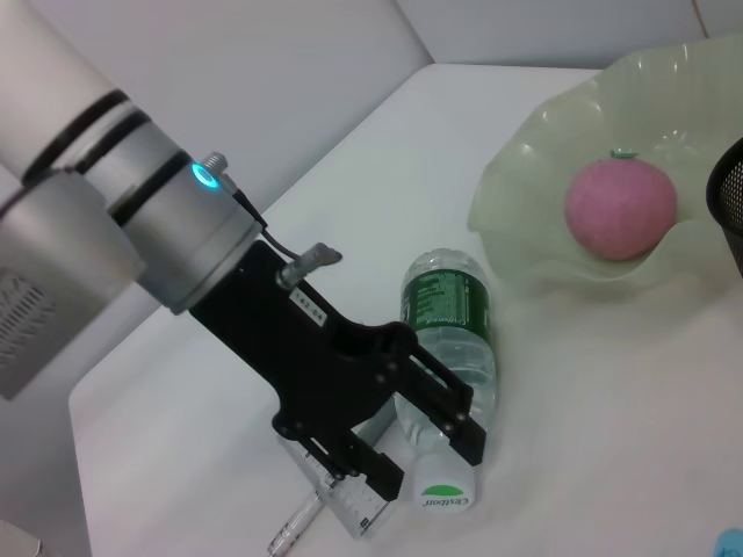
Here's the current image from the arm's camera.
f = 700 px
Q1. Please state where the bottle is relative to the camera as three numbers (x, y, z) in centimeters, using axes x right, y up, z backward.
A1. 4.0, -1.5, -42.6

